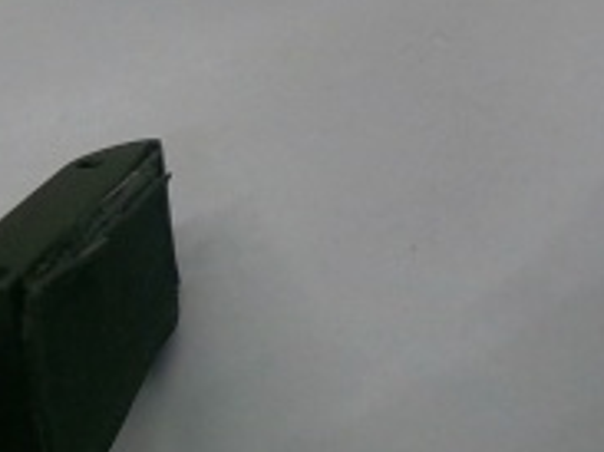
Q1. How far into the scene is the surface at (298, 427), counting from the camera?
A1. Approximately 10.0 cm.

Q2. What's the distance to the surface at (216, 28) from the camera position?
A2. I'd say 12.8 cm.

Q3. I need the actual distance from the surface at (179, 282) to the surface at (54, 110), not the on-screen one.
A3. I get 3.9 cm.

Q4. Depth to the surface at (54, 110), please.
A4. The surface at (54, 110) sits about 12.5 cm away.

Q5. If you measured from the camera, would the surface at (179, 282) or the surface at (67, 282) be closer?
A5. Going with the surface at (67, 282).

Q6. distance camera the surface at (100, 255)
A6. About 7.9 cm.

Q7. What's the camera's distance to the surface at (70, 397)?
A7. It's roughly 7.4 cm from the lens.

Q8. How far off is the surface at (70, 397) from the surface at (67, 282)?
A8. Just about 1.1 cm.

